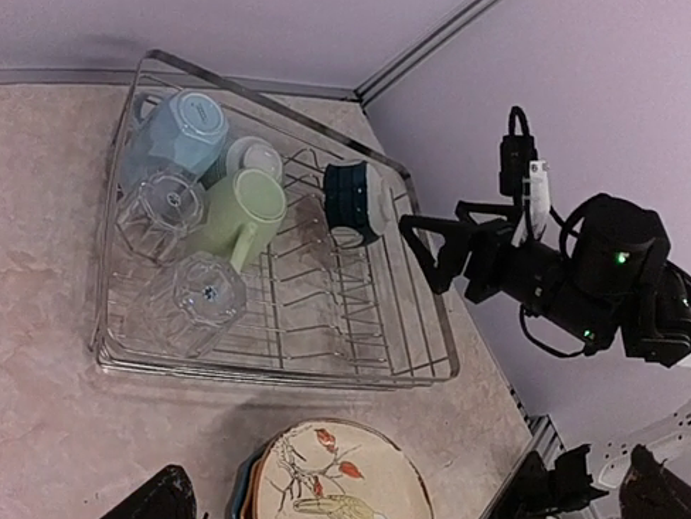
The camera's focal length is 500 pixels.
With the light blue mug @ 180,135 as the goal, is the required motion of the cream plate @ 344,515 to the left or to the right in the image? Left
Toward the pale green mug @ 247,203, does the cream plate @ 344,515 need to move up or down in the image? Up
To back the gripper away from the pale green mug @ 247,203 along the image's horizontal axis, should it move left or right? Right
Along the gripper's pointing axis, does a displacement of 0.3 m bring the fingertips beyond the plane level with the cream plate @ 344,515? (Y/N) Y
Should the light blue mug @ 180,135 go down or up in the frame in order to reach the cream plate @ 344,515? Down
